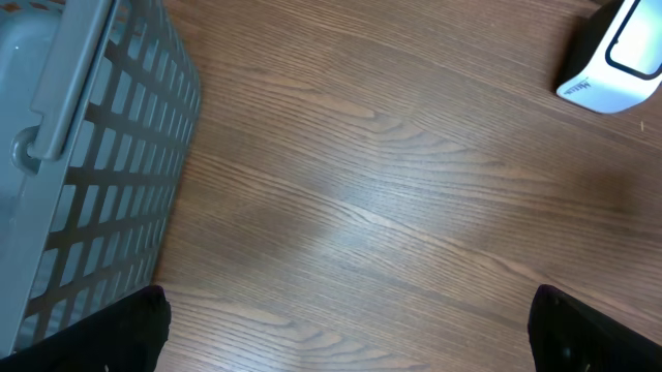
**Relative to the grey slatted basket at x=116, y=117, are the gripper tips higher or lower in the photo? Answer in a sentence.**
In the photo, the gripper tips appear lower than the grey slatted basket at x=116, y=117.

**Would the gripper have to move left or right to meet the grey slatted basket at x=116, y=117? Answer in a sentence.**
In this image, the grey slatted basket at x=116, y=117 sits on the gripper's left.

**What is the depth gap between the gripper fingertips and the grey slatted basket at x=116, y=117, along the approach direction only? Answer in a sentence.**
The forward distance from the fingertips along the gripper's pointing direction to the grey slatted basket at x=116, y=117 is 14 centimeters.

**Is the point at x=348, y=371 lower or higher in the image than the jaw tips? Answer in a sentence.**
In the image, the point at x=348, y=371 appears lower than the jaw tips.

